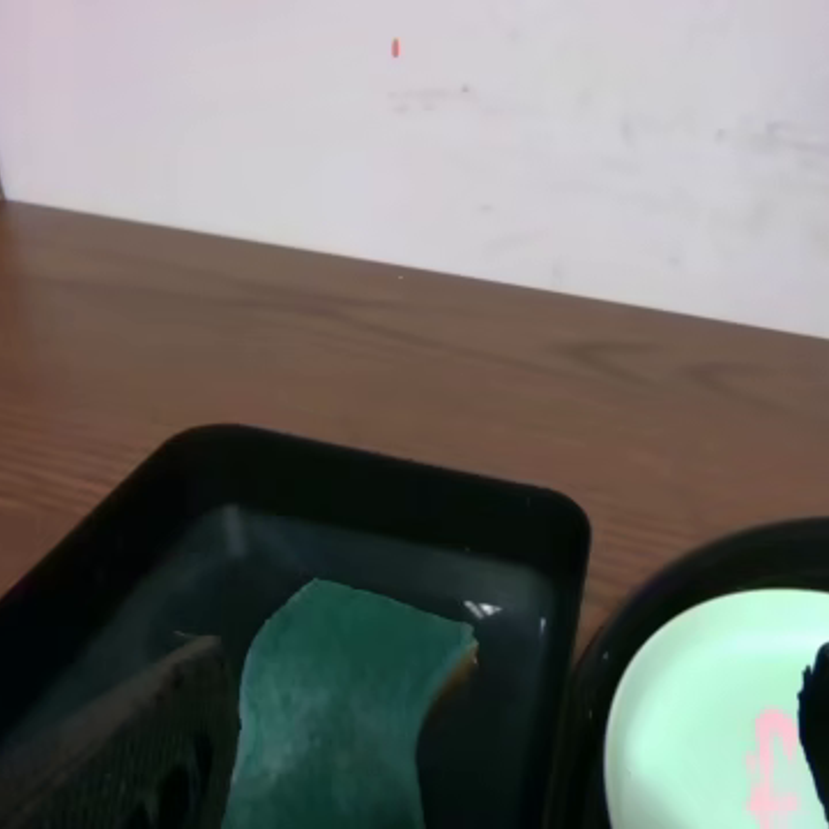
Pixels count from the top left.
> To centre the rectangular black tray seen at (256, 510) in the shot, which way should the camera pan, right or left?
left
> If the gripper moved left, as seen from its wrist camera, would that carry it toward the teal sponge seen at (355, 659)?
yes
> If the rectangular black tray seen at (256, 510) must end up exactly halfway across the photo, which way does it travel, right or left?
right
